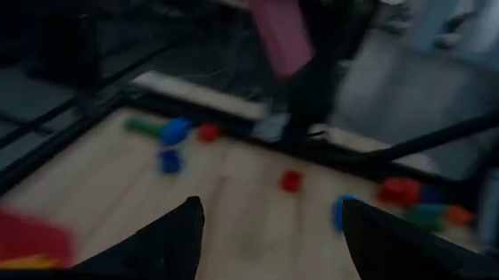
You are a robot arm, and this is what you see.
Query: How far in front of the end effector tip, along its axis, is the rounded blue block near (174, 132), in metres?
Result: 0.412 metres.
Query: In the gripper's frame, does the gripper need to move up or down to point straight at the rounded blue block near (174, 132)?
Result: Down.
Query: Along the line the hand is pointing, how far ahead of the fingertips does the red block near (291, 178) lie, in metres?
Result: 0.367 metres.
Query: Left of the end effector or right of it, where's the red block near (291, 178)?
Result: Right.
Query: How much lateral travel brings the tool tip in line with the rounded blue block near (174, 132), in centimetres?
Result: Left by 15.0 centimetres.
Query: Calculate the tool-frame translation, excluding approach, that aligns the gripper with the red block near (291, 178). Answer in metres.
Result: Right by 0.059 metres, down by 0.142 metres.
